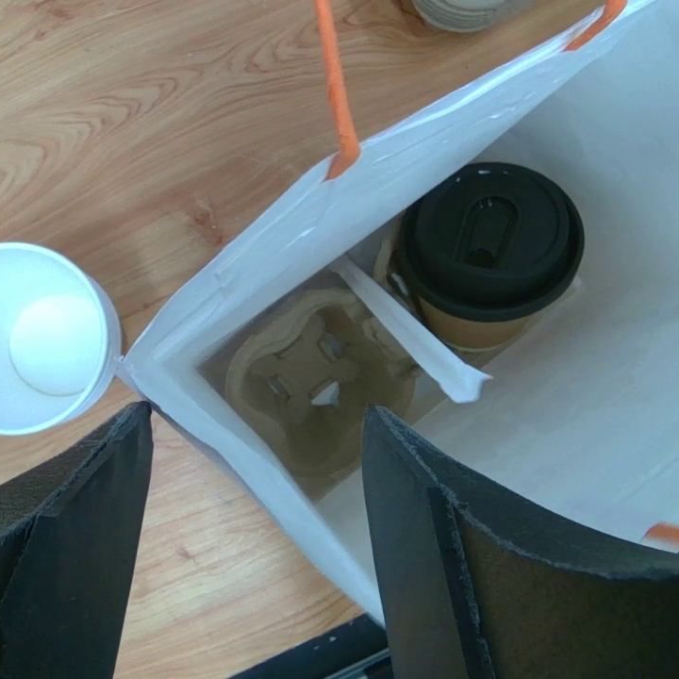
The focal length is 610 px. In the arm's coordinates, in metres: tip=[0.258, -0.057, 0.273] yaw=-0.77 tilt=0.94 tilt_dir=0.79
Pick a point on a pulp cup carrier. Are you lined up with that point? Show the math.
Pulp cup carrier: at (312, 375)
Going straight down, the gripper lands at: (252, 399)
Offset right in the picture ≈ 0.038 m
Offset up in the picture ≈ 0.015 m
Picture right, in the arm's axes = (cos(yaw), sin(yaw)) = (cos(-0.77), sin(-0.77)) = (0.718, -0.696)
Picture up, in the arm's axes = (-sin(yaw), cos(yaw)) = (0.696, 0.718)
Move = offset right × picture right + offset up × picture up = 0.038 × (0.718, -0.696) + 0.015 × (0.696, 0.718) = (0.038, -0.016) m
New position = tip + move = (0.258, -0.057) + (0.038, -0.016) = (0.296, -0.073) m
Length of the move = √(0.038² + (-0.016)²) = 0.041 m
Lined up (within 0.02 m)? 0.041 ≥ 0.02, so no
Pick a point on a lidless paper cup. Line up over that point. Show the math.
Lidless paper cup: at (18, 337)
Going straight down, the gripper lands at: (252, 399)
Offset right in the picture ≈ -0.141 m
Offset up in the picture ≈ 0.036 m
Picture right, in the arm's axes = (cos(yaw), sin(yaw)) = (cos(-0.77), sin(-0.77)) = (0.718, -0.696)
Picture up, in the arm's axes = (-sin(yaw), cos(yaw)) = (0.696, 0.718)
Move = offset right × picture right + offset up × picture up = -0.141 × (0.718, -0.696) + 0.036 × (0.696, 0.718) = (-0.076, 0.124) m
New position = tip + move = (0.258, -0.057) + (-0.076, 0.124) = (0.182, 0.067) m
Length of the move = √((-0.076)² + 0.124²) = 0.145 m
Lined up already (within 0.02 m)? 0.145 ≥ 0.02, so no
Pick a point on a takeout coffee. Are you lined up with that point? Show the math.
Takeout coffee: at (487, 240)
Going straight down, the gripper lands at: (252, 399)
Offset right in the picture ≈ 0.115 m
Offset up in the picture ≈ 0.082 m
Picture right, in the arm's axes = (cos(yaw), sin(yaw)) = (cos(-0.77), sin(-0.77)) = (0.718, -0.696)
Picture up, in the arm's axes = (-sin(yaw), cos(yaw)) = (0.696, 0.718)
Move = offset right × picture right + offset up × picture up = 0.115 × (0.718, -0.696) + 0.082 × (0.696, 0.718) = (0.140, -0.021) m
New position = tip + move = (0.258, -0.057) + (0.140, -0.021) = (0.398, -0.078) m
Length of the move = √(0.140² + (-0.021)²) = 0.142 m
Lined up (within 0.02 m)? 0.142 ≥ 0.02, so no
